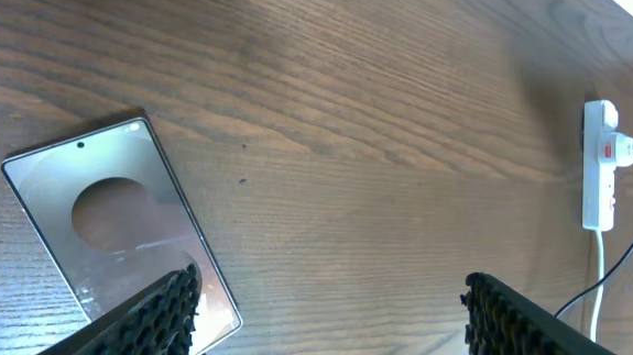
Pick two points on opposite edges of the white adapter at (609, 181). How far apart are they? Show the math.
Actual size ~ 20.6 cm
Edge pixels: (609, 230), (611, 102)
Apparent size = sqrt((611 - 609)**2 + (230 - 102)**2) = 128 px
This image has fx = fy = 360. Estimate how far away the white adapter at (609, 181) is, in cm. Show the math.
Distance from the camera = focal length * actual size / apparent size = 360 * 20.6 / 128 = 57.9 cm
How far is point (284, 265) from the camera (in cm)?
29.0
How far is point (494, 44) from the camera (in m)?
0.453
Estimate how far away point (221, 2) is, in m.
0.265
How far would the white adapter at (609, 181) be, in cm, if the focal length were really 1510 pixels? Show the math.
Distance from the camera = focal length * actual size / apparent size = 1510 * 20.6 / 128 = 243.0 cm
